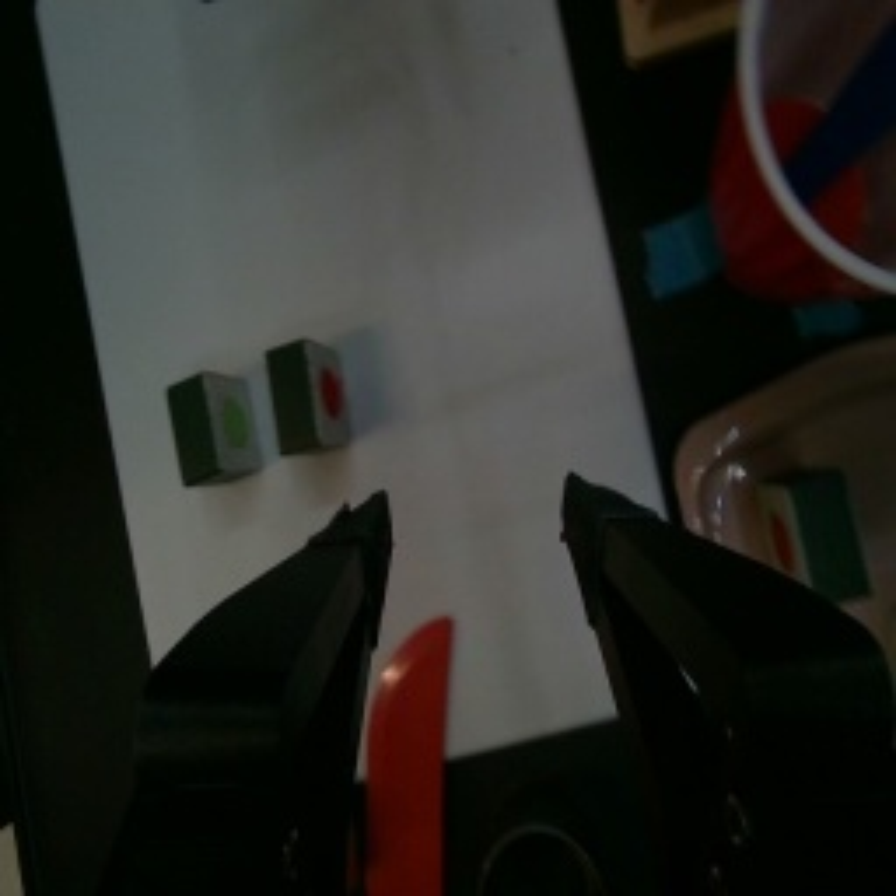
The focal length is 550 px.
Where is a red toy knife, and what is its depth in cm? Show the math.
Position in the image: (407, 754)
Edge pixels: (370, 754), (444, 757)
Size in the image = sqrt((444 - 370)^2 + (757 - 754)^2) = 74 px
True size: about 3.6 cm
Distance = focal length * true size / size in the image = 550 * 3.6 / 74 = 26.8 cm
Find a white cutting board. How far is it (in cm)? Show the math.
Position in the image: (421, 176)
Edge pixels: (105, 404), (622, 313)
Size in the image = sqrt((622 - 105)^2 + (404 - 313)^2) = 525 px
True size: about 27.1 cm
Distance = focal length * true size / size in the image = 550 * 27.1 / 525 = 28.4 cm
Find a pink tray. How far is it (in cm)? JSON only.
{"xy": [719, 481], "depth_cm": 23.8}
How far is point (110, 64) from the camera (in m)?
0.30
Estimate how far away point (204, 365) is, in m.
0.28
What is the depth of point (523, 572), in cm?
25.4
